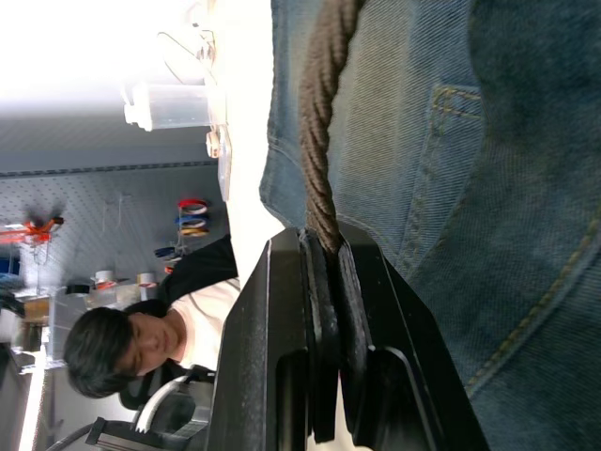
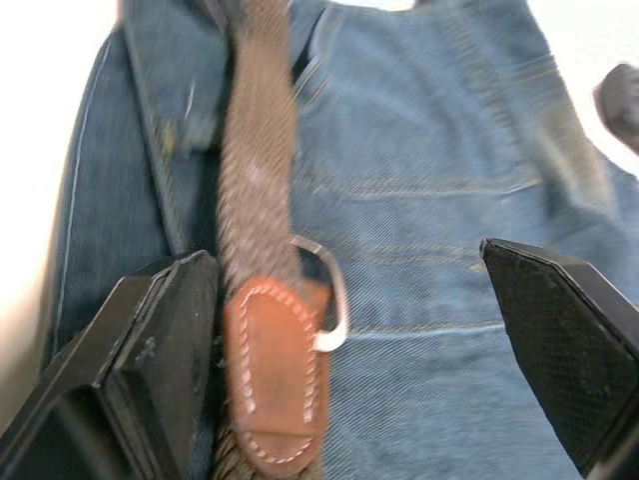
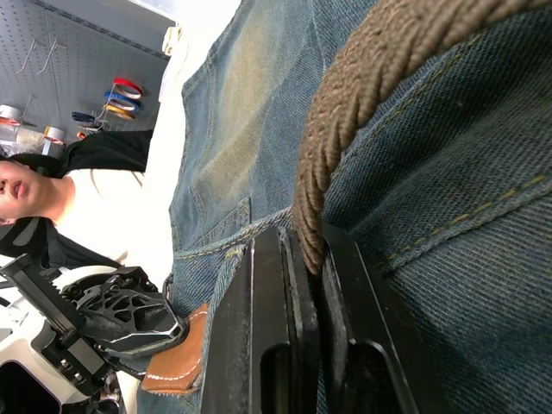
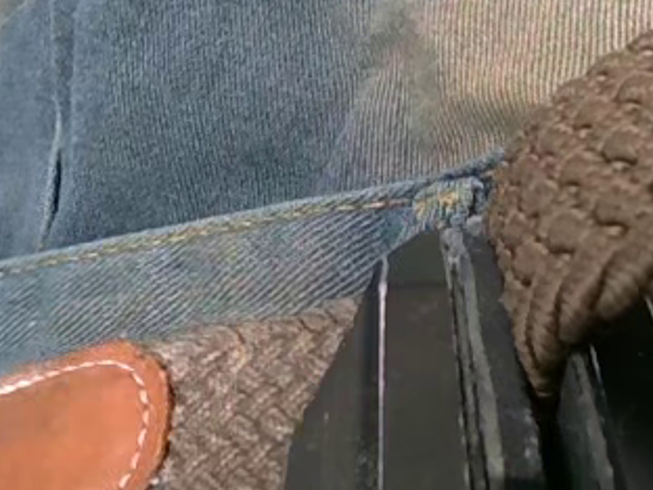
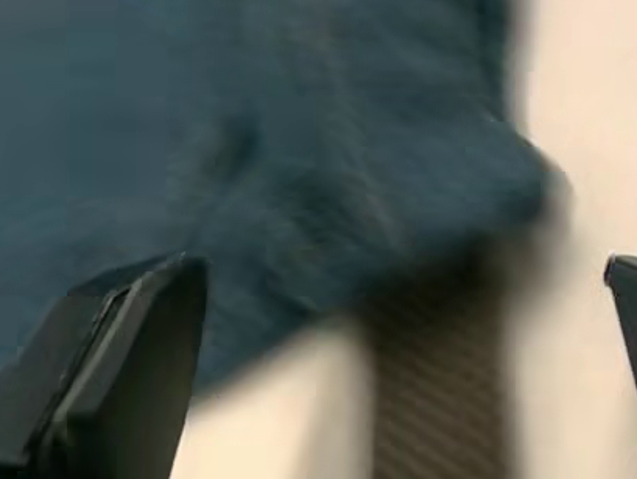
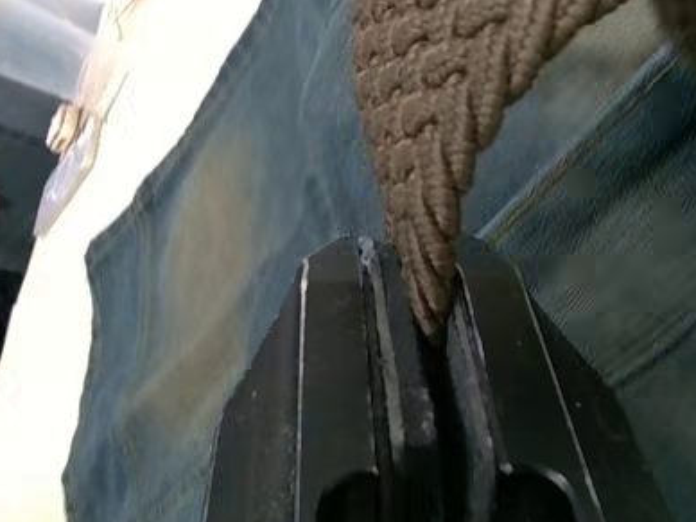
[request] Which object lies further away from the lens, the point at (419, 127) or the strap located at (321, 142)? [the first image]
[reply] Ranking the point at (419, 127) and the strap located at (321, 142) by depth, the farther comes out as the point at (419, 127).
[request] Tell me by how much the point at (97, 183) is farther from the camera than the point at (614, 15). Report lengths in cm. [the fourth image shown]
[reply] The difference in camera distance, the point at (97, 183) minus the point at (614, 15), is 3.6 centimetres.
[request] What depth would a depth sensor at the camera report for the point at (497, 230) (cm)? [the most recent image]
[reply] The photo places the point at (497, 230) at a depth of 15.6 centimetres.
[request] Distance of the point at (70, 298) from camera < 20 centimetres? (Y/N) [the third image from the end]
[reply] Y.
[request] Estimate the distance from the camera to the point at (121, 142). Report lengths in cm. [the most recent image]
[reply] The photo places the point at (121, 142) at a depth of 59.2 centimetres.
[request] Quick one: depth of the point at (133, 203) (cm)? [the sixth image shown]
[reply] The point at (133, 203) appears at a camera distance of 46.3 centimetres.
